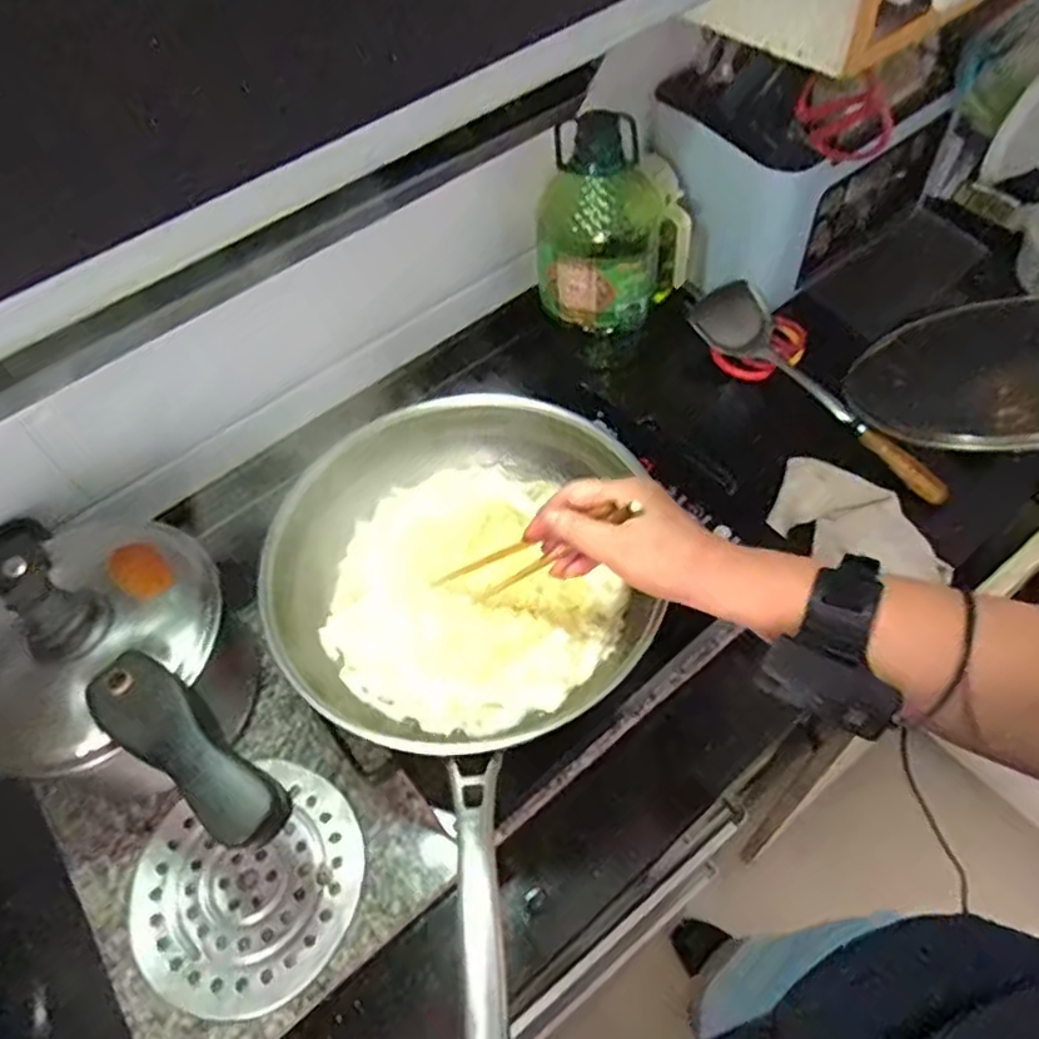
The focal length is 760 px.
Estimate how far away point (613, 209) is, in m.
0.792
